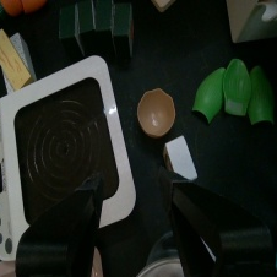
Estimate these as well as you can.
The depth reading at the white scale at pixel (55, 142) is 23 cm.
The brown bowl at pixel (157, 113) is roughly 4 cm across.
